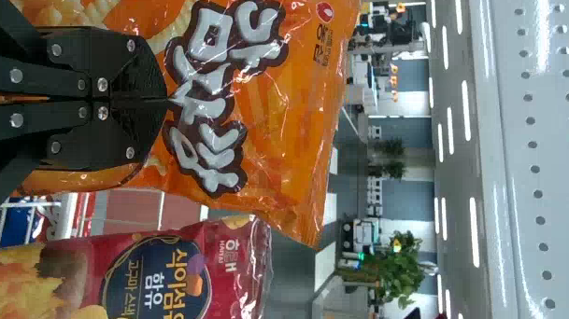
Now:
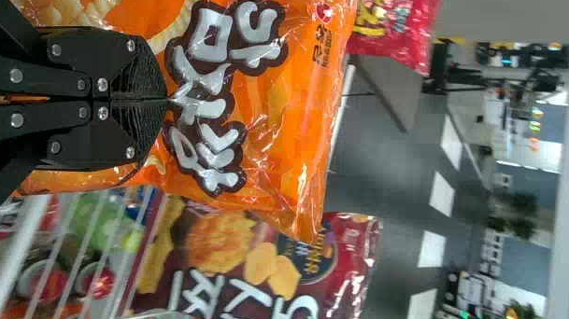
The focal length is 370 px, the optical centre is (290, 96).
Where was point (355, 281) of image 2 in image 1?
[245, 311]
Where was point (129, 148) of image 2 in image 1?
on the gripper
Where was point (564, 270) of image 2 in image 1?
[501, 226]
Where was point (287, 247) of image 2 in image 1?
[127, 302]
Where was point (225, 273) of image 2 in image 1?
out of view
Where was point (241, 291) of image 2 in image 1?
out of view
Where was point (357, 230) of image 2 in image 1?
[236, 240]
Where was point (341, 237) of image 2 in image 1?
[215, 256]
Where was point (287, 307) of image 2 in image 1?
out of view
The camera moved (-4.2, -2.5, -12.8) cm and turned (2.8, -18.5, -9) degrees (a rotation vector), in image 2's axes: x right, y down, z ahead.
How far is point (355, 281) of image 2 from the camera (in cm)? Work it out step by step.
In image 1: (245, 311)
Lens distortion: small
With the camera's turn undone = (245, 311) rotated by (-2.8, 18.5, 9) degrees = (330, 335)
Parallax in y = 335 − 281 = 54 px
Pixels from centre = 335 − 96 = 239 px
Depth = (focal length × move down − pixels from centre × move ahead) ÷ parallax = (370 × (-2.5) − 239 × (-12.8)) ÷ 54 = (-925 − (-3059.2)) ÷ 54 = 2134.2 ÷ 54 = 39.5 cm
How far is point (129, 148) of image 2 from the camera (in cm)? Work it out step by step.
In image 1: it moves with the camera, so can't triangulate
Estimated depth ≈ 14.5 cm
